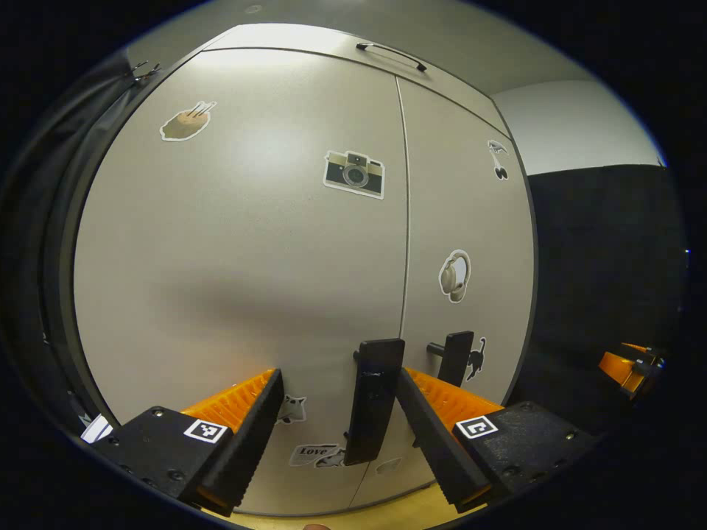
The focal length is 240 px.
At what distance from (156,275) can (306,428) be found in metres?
0.17

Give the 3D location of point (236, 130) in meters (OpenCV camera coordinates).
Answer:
(-0.089, -0.121, 0.139)

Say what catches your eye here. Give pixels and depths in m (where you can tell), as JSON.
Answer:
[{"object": "desk", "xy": [396, 511]}, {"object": "headphone sticker", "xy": [455, 275], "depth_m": 0.201}, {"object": "cabinet", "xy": [317, 47]}]

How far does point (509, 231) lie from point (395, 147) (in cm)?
17.9

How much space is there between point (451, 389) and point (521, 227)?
265 mm

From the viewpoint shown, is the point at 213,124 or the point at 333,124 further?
the point at 333,124

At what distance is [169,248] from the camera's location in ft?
0.40

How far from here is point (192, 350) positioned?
0.12 meters

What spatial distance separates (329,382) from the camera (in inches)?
6.09

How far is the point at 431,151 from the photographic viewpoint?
7.98 inches

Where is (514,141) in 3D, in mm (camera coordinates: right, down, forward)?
(290, -247, 287)

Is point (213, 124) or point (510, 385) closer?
point (213, 124)

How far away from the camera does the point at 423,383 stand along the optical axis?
0.12 meters

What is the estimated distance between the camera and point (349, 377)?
16.0 cm

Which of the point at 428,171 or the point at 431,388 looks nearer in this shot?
the point at 431,388

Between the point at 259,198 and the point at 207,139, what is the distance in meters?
0.08

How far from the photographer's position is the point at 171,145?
0.392ft

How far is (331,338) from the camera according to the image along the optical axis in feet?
0.52
